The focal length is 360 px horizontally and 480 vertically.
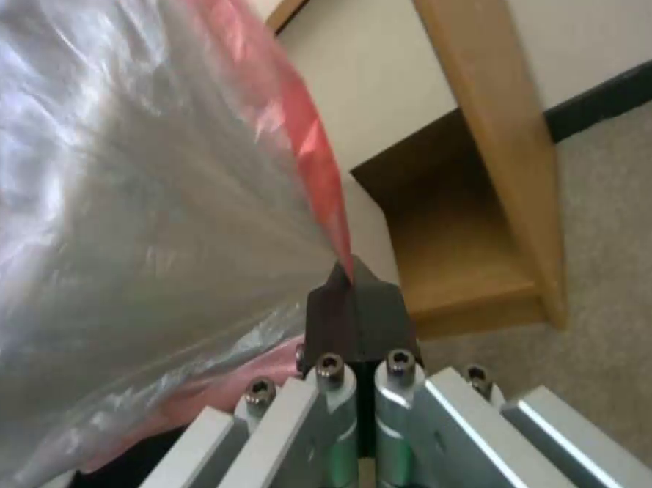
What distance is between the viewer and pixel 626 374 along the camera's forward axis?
408mm

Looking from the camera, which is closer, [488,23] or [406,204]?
[488,23]

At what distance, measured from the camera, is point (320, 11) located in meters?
0.353

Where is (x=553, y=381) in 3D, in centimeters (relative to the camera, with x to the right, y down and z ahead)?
(28.8, 13.1, 45.2)

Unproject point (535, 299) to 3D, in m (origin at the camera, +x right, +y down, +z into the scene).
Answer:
(0.281, 0.056, 0.479)

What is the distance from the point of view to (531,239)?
0.435 metres

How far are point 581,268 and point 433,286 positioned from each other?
205 millimetres

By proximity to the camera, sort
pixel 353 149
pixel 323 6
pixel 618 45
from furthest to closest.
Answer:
1. pixel 618 45
2. pixel 353 149
3. pixel 323 6

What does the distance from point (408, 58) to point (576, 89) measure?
440 millimetres

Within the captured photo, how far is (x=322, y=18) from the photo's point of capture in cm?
35.7

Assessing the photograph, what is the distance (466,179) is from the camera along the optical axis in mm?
651

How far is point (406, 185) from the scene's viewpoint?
2.551 feet

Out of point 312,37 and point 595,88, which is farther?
point 595,88

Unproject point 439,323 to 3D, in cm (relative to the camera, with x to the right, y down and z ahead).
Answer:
(18.0, 9.5, 56.7)

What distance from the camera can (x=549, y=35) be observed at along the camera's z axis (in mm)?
587

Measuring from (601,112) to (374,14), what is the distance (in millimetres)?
510

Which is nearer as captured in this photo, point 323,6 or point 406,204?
point 323,6

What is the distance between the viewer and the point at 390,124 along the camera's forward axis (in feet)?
1.330

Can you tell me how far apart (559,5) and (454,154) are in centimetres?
24.4

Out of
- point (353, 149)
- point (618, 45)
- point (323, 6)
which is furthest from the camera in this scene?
point (618, 45)

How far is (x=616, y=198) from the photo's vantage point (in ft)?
1.738

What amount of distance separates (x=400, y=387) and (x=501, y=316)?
48.0 centimetres

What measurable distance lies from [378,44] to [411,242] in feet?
1.175
